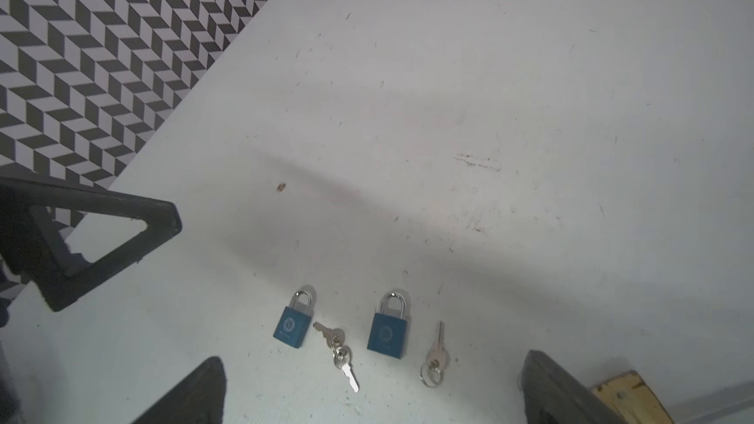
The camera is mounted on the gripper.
the keys at (x=436, y=356) offset left or right (centimetres; count right as positive) = +4.7
the blue padlocks at (x=290, y=331) camera depth (centimetres) = 23.1
left or right the blue padlocks at (x=290, y=331) = left
